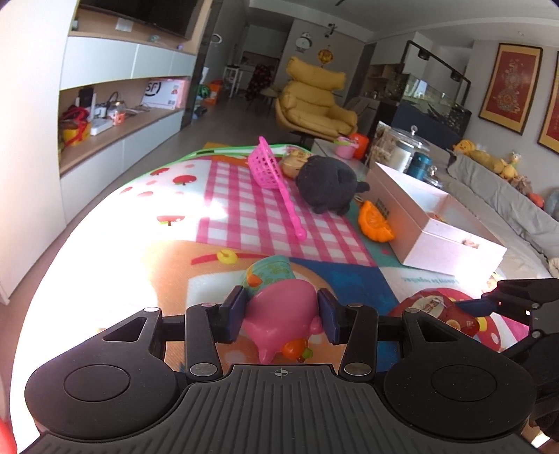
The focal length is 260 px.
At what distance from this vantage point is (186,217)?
24.3 cm

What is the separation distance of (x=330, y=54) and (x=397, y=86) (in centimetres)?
351.1

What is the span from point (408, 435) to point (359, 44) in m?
6.375

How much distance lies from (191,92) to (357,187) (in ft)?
8.019

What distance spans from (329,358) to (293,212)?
6.62 inches

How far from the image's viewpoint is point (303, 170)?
0.324 metres

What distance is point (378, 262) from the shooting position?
0.282 metres

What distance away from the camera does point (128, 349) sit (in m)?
0.062

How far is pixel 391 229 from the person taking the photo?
32.3 centimetres

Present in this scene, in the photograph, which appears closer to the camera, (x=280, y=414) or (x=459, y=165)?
(x=280, y=414)

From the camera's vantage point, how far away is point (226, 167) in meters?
0.364

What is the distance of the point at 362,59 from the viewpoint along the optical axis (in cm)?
468.2

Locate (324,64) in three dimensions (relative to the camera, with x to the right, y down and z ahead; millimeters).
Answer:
(975, -3663, 4906)

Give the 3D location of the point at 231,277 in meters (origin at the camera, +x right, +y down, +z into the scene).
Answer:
(-0.037, 0.036, 0.196)

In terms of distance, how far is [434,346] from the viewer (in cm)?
6.4

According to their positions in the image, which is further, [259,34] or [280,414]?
[259,34]

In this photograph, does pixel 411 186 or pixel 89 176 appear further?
pixel 89 176
